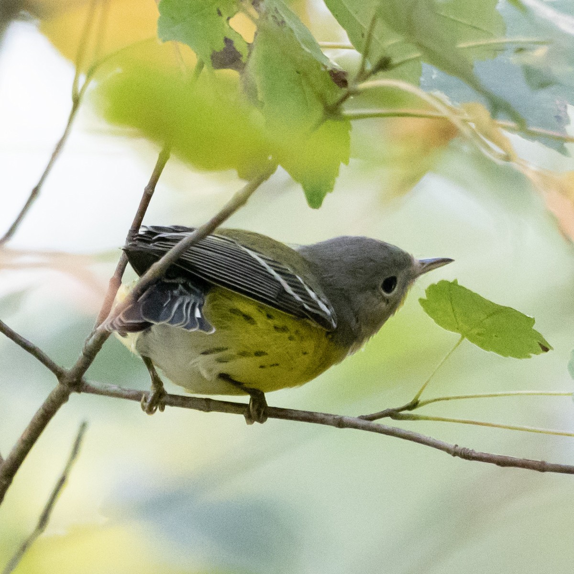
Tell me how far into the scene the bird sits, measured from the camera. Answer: 28.6 centimetres
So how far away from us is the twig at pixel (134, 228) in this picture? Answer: 25.4 centimetres
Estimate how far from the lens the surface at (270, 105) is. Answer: 17.1 centimetres
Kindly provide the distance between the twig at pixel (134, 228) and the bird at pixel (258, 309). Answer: 4.9 centimetres
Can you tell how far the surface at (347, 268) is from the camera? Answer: 33.7 centimetres
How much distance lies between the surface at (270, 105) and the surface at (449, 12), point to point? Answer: 4.0 centimetres
